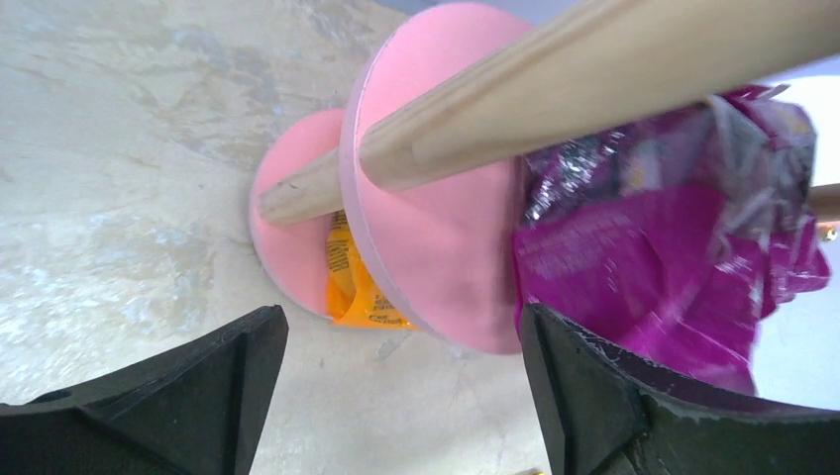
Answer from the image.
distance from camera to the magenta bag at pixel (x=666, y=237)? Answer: The depth is 157 mm.
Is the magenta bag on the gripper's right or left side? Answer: That's right.
